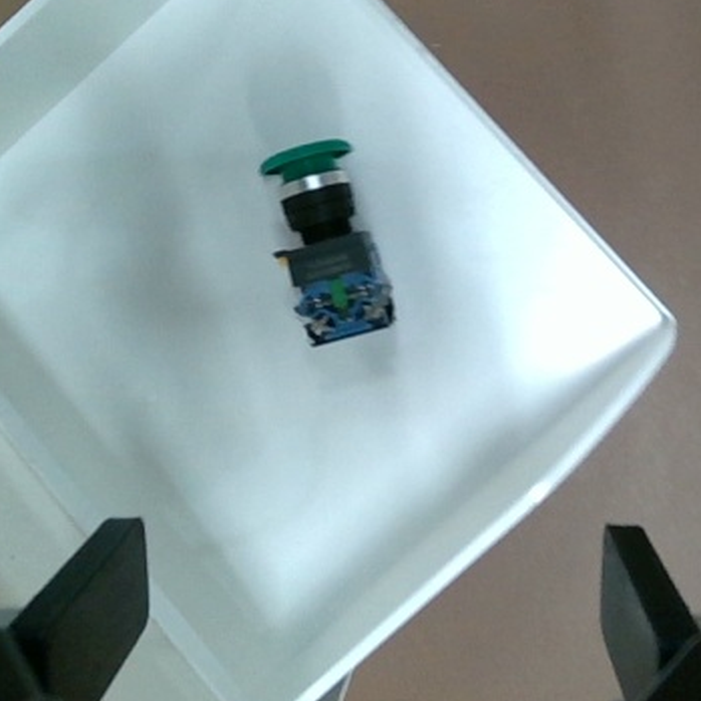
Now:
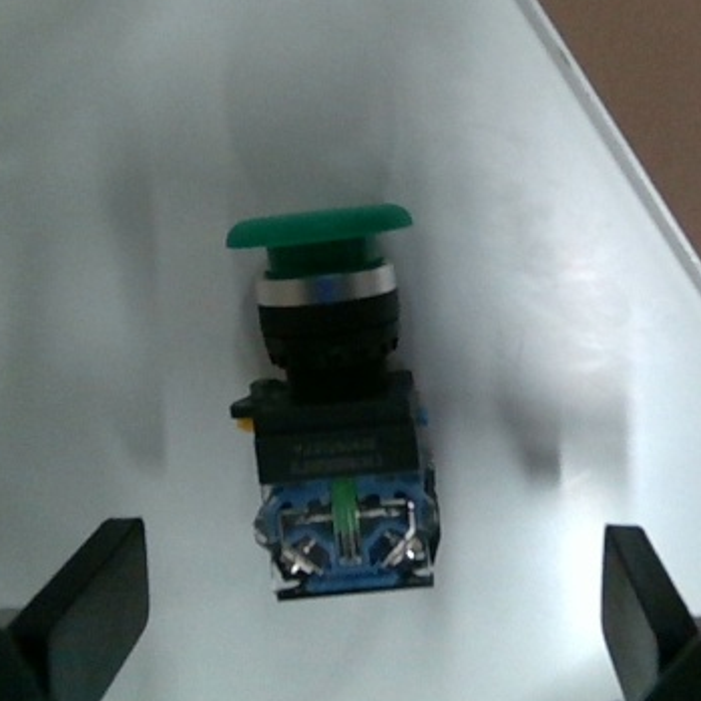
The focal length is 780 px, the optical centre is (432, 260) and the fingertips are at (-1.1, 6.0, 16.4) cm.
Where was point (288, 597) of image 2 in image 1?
[317, 344]
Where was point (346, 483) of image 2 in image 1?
[336, 280]
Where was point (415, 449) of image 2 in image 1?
[368, 257]
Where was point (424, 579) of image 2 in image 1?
[387, 324]
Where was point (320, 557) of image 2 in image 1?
[330, 322]
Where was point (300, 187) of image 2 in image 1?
[295, 147]
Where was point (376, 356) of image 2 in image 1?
[342, 215]
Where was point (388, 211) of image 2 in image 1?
[337, 142]
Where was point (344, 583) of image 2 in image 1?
[344, 332]
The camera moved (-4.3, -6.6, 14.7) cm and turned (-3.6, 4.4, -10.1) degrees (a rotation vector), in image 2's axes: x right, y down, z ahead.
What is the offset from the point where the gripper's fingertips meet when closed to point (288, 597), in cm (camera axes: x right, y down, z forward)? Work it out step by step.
Same point in image 1: (317, 344)
Lens distortion: small
With the camera's turn undone = (317, 344) rotated by (3.6, -4.4, 10.1) degrees = (247, 269)
Shift in y = 269 - 597 = -328 px
Pixels from centre = 269 - 260 = 9 px
Depth = (focal length · move down - pixels from centre · move ahead) / shift = (780 · (-6.6) - 9 · 14.7) / (-328) = (-5148 - 132.3) / (-328) = -5280.3 / (-328) = 16.1 cm
Right of the camera = (x - centre x) · depth / focal length = (288 - 432) · 16.1 / 780 = -3.0 cm
Down from the camera = (y - centre y) · depth / focal length = (597 - 260) · 16.1 / 780 = 7.0 cm
Offset = (right, down, depth) - fingertips = (-3.0, 7.0, 16.1) - (-1.1, 6.0, 16.4) = (-1.9, 1.0, -0.3) cm
Would the fingertips close on that exact spot? yes
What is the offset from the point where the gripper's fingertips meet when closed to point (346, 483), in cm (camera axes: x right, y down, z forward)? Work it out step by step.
Same point in image 1: (336, 280)
Lens distortion: small
With the camera's turn undone = (336, 280) rotated by (3.6, -4.4, 10.1) degrees = (277, 208)
Shift in y = 208 - 483 = -275 px
Pixels from centre = 208 - 260 = -52 px
Depth = (focal length · move down - pixels from centre · move ahead) / shift = (780 · (-6.6) - (-52) · 14.7) / (-275) = (-5148 - (-764.4)) / (-275) = -4383.6 / (-275) = 15.9 cm
Right of the camera = (x - centre x) · depth / focal length = (346 - 432) · 15.9 / 780 = -1.8 cm
Down from the camera = (y - centre y) · depth / focal length = (483 - 260) · 15.9 / 780 = 4.5 cm
Offset = (right, down, depth) - fingertips = (-1.8, 4.5, 15.9) - (-1.1, 6.0, 16.4) = (-0.7, -1.5, -0.5) cm
Would the fingertips close on that exact spot? maybe
